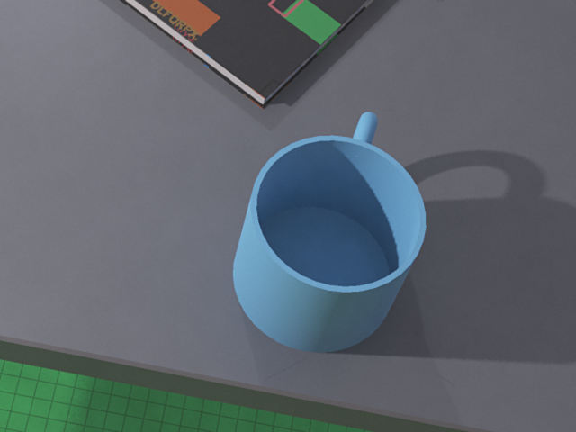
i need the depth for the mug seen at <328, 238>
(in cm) 77.6cm
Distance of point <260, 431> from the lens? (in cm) 171.0cm
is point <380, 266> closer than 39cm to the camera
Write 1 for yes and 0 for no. 0
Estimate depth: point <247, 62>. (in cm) 81.6cm
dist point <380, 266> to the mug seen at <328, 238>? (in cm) 3.3cm
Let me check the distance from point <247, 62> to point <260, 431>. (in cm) 96.2cm
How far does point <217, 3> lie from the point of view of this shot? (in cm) 83.3cm
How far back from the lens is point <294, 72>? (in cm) 82.8cm
